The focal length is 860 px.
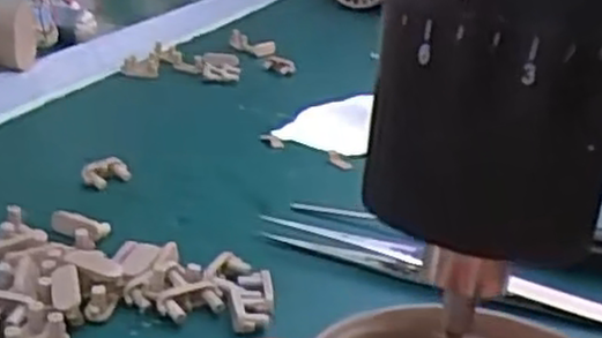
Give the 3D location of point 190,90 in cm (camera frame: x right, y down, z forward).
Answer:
(-5.6, -4.0, 43.3)

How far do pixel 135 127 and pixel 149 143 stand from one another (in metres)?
0.017

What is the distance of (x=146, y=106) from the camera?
15.60 inches

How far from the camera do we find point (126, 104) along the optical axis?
39.7 centimetres

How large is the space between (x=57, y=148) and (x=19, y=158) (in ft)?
0.049

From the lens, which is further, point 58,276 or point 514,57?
point 58,276

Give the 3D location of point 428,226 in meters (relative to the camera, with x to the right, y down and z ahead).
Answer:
(0.017, 0.008, 0.117)

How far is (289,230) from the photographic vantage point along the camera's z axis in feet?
0.939

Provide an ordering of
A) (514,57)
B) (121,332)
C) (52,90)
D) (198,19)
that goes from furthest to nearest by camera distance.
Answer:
(198,19)
(52,90)
(121,332)
(514,57)

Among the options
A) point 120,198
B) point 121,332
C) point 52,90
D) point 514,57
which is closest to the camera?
point 514,57

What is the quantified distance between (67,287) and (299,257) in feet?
0.264

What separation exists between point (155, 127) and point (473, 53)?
0.277 metres

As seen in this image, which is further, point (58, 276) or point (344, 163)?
point (344, 163)

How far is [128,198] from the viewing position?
1.008ft

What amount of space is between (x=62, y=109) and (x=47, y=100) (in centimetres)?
1.2

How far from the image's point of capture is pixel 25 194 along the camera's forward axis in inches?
12.19

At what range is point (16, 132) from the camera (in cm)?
35.7

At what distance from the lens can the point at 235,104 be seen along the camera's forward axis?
1.357 feet

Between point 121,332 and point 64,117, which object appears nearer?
point 121,332

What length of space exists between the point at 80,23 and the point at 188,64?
9.7 cm

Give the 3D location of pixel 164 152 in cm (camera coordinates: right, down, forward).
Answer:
(-5.5, -0.7, 34.8)

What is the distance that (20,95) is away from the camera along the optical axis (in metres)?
0.396

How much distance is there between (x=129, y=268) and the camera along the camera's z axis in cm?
24.6
